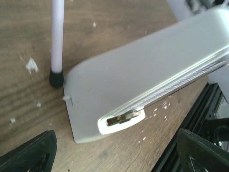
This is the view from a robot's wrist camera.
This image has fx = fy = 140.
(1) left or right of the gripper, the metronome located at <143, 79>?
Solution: right
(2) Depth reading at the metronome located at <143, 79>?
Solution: 114 mm
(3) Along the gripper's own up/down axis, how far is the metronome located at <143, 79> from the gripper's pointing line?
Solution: 29 mm up
